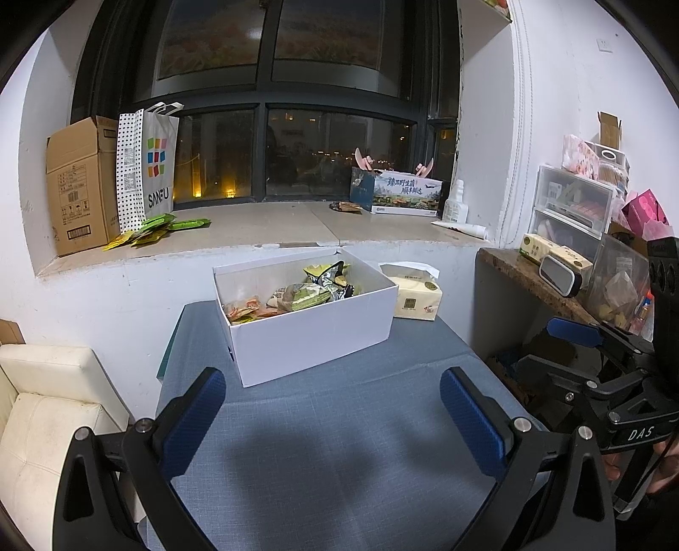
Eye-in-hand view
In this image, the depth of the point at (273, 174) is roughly 98.3 cm.
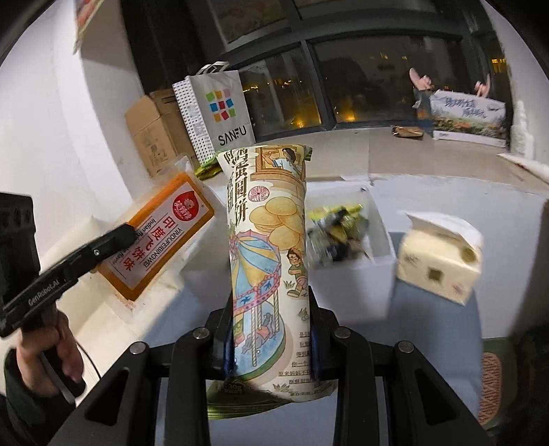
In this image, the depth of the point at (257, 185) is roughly 11.2 cm.
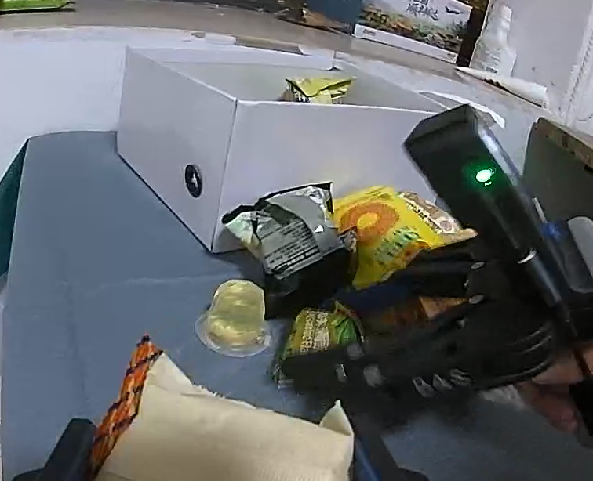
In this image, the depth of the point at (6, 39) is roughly 42.8 cm.
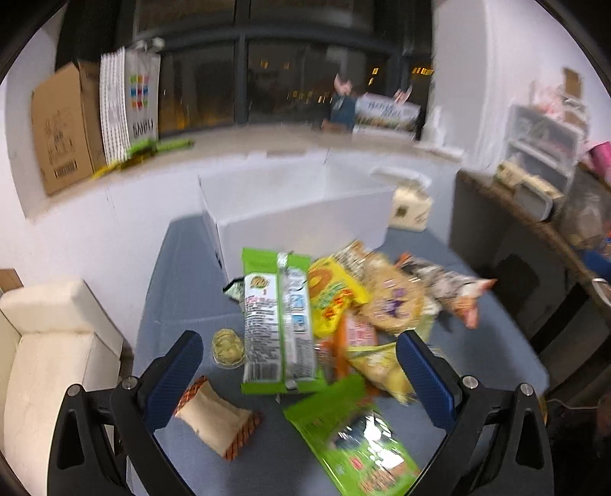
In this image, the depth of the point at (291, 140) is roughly 57.2 cm.
